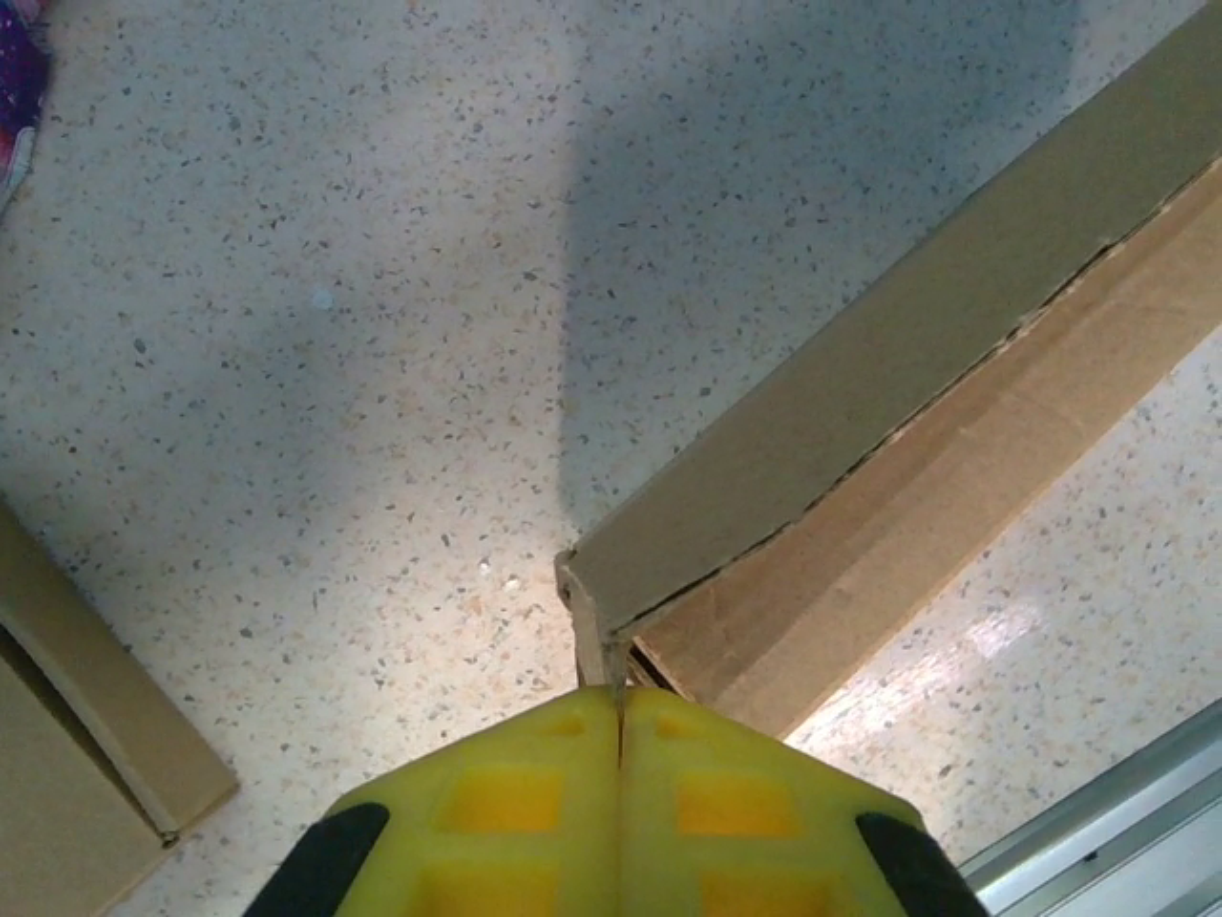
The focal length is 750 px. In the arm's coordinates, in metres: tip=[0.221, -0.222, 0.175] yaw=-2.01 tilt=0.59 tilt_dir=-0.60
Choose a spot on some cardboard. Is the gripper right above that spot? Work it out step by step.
Cardboard: pixel (107, 772)
Going straight down, the gripper lands at: (573, 606)
Gap right in the picture ≈ -0.130 m
Gap up in the picture ≈ -0.042 m
Picture right, in the arm's axes = (cos(yaw), sin(yaw)) = (cos(-2.01), sin(-2.01)) = (-0.425, -0.905)
Picture up, in the arm's axes = (-sin(yaw), cos(yaw)) = (0.905, -0.425)
Move = gap right * picture right + gap up * picture up = -0.130 * (-0.425, -0.905) + (-0.042) * (0.905, -0.425) = (0.017, 0.136) m
Goal = tip + move = (0.221, -0.222) + (0.017, 0.136) = (0.238, -0.086) m
Distance to move = sqrt(0.017^2 + 0.136^2) = 0.137 m
Lined up (within 0.02 m)? 0.137 >= 0.02, so no
